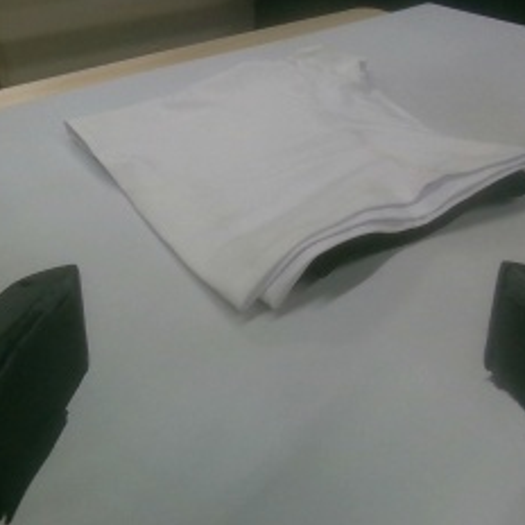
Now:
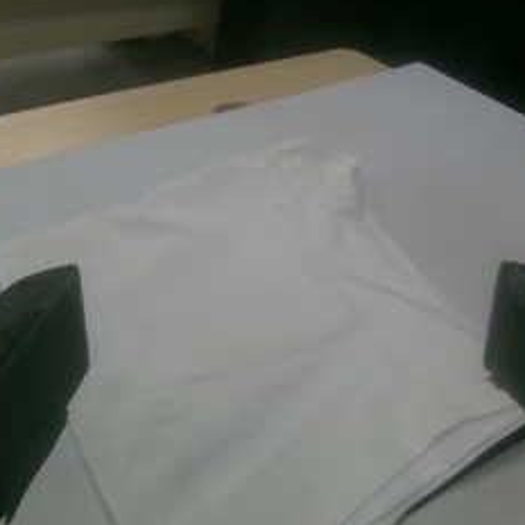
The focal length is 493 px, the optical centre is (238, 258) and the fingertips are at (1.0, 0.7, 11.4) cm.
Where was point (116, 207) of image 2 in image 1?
[166, 98]
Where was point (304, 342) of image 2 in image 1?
[315, 156]
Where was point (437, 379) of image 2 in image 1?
[428, 166]
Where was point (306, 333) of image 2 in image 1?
[317, 152]
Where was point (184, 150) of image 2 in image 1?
[217, 65]
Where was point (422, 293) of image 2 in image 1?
[416, 126]
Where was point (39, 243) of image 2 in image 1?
[110, 119]
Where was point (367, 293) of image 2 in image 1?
[371, 129]
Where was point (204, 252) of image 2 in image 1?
[236, 116]
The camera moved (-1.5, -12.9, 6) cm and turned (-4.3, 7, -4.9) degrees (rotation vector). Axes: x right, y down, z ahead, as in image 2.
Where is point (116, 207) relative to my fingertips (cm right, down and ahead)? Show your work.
Match in image 1: (166, 98)
Lens distortion: small
With the camera's turn undone = (166, 98) rotated by (4.3, -7, 4.9) degrees = (117, 43)
Parallax in y = 43 − 207 = -164 px
Pixels from centre = 43 − 258 = -215 px
Depth = (focal length × move down − pixels from centre × move ahead) / parallax = (493 × (-12.9) − (-215) × 6) / (-164) = (-6359.7 − (-1290)) / (-164) = -5069.7 / (-164) = 30.9 cm
Right of the camera = (x − centre x) × depth / focal length = (116 − 238) × 30.9 / 493 = -7.6 cm
Down from the camera = (y − centre y) × depth / focal length = (207 − 258) × 30.9 / 493 = -3.2 cm
From the fingertips = (right, down, depth) − fingertips = (-7.6, -3.2, 30.9) − (1.0, 0.7, 11.4) = (-8.6, -3.9, 19.5) cm
Between the fingers? no
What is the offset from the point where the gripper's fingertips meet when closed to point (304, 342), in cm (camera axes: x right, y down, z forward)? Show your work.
Match in image 1: (315, 156)
Lens distortion: small
With the camera's turn undone = (315, 156) rotated by (4.3, -7, 4.9) degrees = (265, 123)
Parallax in y = 123 − 342 = -219 px
Pixels from centre = 123 − 258 = -135 px
Depth = (focal length × move down − pixels from centre × move ahead) / parallax = (493 × (-12.9) − (-135) × 6) / (-219) = (-6359.7 − (-810)) / (-219) = -5549.7 / (-219) = 25.3 cm
Right of the camera = (x − centre x) × depth / focal length = (304 − 238) × 25.3 / 493 = 3.4 cm
Down from the camera = (y − centre y) × depth / focal length = (342 − 258) × 25.3 / 493 = 4.3 cm
From the fingertips = (right, down, depth) − fingertips = (3.4, 4.3, 25.3) − (1.0, 0.7, 11.4) = (2.4, 3.6, 13.9) cm
Between the fingers? no
